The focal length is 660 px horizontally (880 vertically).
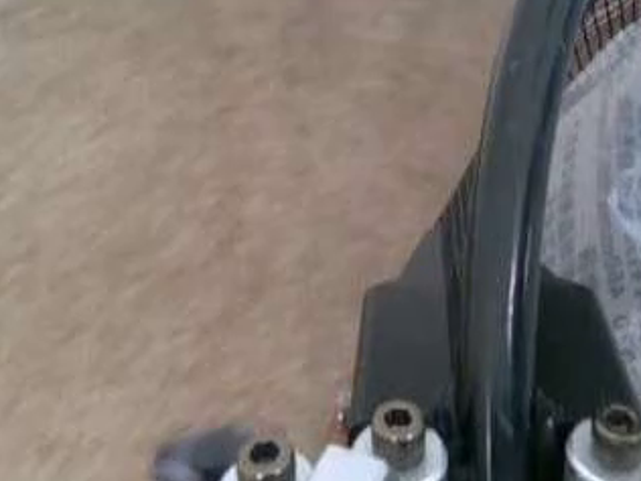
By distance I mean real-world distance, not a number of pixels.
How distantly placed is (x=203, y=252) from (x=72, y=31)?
123 mm

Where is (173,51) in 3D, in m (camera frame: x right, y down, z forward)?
(-0.085, -0.084, 0.410)

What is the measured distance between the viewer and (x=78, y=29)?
40.4 cm

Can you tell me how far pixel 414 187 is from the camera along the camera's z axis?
0.415 metres

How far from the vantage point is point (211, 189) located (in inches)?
15.61

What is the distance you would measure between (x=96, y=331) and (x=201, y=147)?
0.319 ft

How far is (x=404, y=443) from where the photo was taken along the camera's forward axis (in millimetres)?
88

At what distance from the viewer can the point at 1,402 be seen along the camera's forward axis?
35.7 centimetres

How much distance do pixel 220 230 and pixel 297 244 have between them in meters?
0.044

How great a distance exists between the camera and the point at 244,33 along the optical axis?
418 mm

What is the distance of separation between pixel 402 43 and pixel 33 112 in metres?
0.220

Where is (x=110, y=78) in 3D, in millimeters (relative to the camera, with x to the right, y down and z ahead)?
(-119, -70, 401)

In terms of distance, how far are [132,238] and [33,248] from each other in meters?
0.050

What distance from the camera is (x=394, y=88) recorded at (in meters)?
0.426

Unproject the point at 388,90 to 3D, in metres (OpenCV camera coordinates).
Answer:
(0.045, -0.072, 0.426)

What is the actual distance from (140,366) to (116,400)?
0.018 metres

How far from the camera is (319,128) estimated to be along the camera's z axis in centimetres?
41.4

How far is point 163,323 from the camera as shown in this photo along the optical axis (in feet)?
1.236
